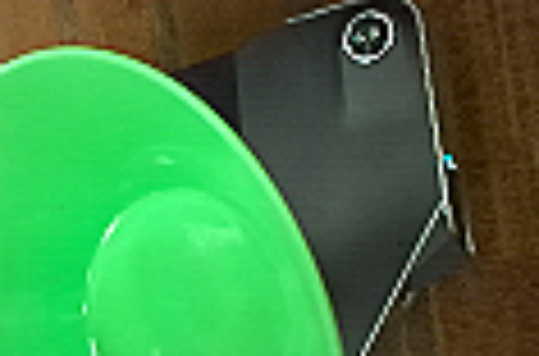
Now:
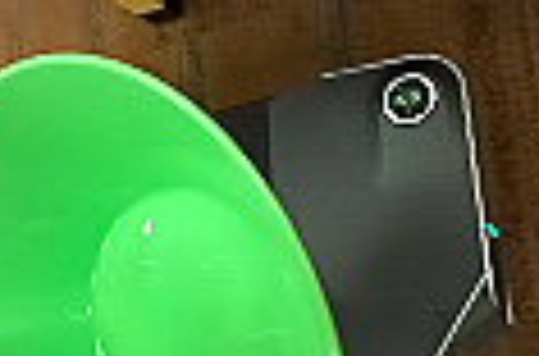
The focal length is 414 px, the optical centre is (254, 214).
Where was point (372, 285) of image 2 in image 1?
[339, 221]
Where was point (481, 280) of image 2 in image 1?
[440, 206]
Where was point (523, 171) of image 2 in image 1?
[487, 116]
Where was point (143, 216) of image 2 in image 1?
moved
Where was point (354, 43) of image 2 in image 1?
out of view
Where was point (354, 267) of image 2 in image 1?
[321, 205]
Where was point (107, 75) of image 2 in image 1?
moved
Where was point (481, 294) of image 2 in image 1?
[440, 220]
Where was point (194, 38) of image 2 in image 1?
[165, 1]
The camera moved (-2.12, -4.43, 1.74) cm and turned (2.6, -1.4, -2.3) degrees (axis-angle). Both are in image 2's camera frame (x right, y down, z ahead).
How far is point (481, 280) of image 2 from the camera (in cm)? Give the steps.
Match in image 1: (440, 206)
Lens distortion: small
With the camera's turn undone = (440, 206) rotated by (-2.6, 1.4, 2.3) degrees = (452, 233)
Disparity in y = 233 - 280 = -47 px
Pixels from centre = 233 - 214 = 19 px
Depth = (focal length * move down - pixels from centre * move ahead) / disparity = (414 * (-4.43) - 19 * 1.74) / (-47) = (-1834.02 - 33.06) / (-47) = -1867.08 / (-47) = 39.7 cm
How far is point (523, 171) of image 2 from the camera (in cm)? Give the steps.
Match in image 1: (487, 116)
Lens distortion: small
With the camera's turn undone = (487, 116) rotated by (-2.6, 1.4, 2.3) degrees = (502, 144)
Disparity in y = 144 - 171 = -27 px
Pixels from centre = 144 - 214 = -70 px
Depth = (focal length * move down - pixels from centre * move ahead) / disparity = (414 * (-4.43) - (-70) * 1.74) / (-27) = (-1834.02 - (-121.8)) / (-27) = -1712.22 / (-27) = 63.4 cm
